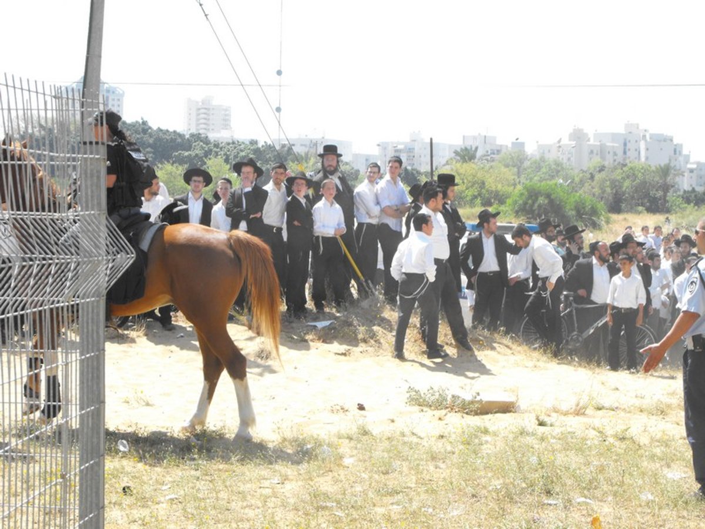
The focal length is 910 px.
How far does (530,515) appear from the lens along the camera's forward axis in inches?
231

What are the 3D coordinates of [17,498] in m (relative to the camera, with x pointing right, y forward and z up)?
(-1.65, 4.48, -1.15)

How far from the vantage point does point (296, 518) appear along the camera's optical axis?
582 centimetres

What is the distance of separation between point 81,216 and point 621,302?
10.8 m

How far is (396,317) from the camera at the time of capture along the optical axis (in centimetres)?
1387

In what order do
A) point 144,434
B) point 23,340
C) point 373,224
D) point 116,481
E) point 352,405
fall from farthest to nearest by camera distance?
point 373,224, point 352,405, point 144,434, point 116,481, point 23,340

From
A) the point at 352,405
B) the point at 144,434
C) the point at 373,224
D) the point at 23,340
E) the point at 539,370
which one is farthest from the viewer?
the point at 373,224

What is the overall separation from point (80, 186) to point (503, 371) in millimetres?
8611

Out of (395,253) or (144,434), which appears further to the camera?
(395,253)

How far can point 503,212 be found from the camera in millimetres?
66250

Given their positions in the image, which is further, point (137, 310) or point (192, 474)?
point (137, 310)

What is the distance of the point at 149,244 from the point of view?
8.03m

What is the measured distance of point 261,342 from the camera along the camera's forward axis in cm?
1223

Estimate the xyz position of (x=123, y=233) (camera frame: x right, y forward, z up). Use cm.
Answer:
(-201, 795, 27)

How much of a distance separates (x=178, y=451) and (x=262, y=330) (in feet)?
5.01

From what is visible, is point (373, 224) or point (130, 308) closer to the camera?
point (130, 308)

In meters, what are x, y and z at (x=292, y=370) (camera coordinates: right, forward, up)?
(-0.75, 11.39, -1.32)

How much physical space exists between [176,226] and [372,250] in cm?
699

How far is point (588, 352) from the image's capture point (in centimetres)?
1436

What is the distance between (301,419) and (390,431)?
107 cm

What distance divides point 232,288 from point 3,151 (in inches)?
168

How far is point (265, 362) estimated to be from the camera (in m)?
11.8

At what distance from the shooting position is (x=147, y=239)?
8.02m
